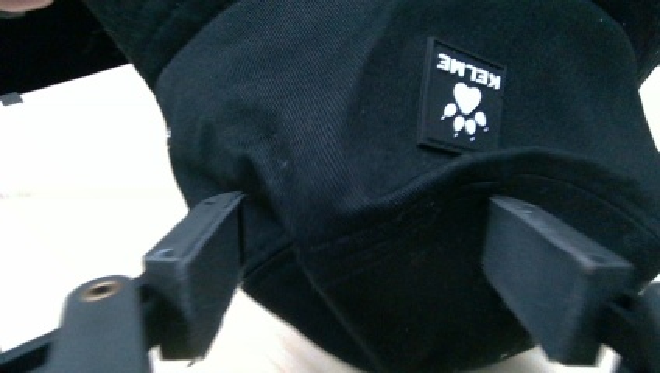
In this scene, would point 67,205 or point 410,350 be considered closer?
point 410,350

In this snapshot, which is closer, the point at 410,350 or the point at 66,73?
the point at 410,350

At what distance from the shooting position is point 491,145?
94 mm

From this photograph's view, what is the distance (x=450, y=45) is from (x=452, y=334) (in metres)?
0.10

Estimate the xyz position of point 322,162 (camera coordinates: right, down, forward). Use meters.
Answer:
(-0.002, -0.006, 0.092)

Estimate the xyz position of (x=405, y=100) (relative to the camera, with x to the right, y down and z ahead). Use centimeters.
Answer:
(2.3, -2.6, 10.1)

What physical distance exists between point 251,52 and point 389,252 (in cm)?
7.6

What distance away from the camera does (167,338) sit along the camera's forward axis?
67mm

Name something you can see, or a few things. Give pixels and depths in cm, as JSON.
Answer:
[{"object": "white paw label", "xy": [463, 97], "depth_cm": 9.9}, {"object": "hat", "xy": [312, 117], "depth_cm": 9.5}]

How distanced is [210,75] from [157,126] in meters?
0.29

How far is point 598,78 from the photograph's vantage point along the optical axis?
112mm

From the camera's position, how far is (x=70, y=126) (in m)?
0.38

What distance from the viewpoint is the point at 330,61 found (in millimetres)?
99

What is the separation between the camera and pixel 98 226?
0.24 meters

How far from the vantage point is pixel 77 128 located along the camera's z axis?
1.241 feet

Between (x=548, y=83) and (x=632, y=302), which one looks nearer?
(x=632, y=302)

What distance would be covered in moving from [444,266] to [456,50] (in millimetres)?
63

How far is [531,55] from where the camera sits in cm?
9.9
